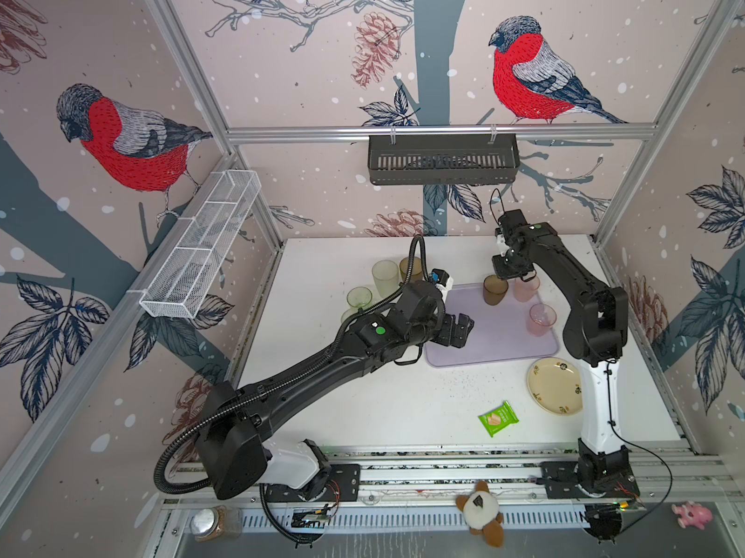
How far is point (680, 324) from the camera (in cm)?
87.4
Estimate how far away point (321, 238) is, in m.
1.25
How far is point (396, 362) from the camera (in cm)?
64.3
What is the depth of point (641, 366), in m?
0.93
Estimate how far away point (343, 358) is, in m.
0.50
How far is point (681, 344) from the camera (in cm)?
87.5
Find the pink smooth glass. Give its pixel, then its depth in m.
(538, 324), 0.922 m
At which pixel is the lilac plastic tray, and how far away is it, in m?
(500, 333), 0.985 m
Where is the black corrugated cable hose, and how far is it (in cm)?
(401, 289), 58.3 cm
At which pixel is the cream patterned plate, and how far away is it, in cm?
(554, 384), 87.3 cm
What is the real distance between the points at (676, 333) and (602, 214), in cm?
47.1
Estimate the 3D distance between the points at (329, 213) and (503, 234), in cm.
63.5
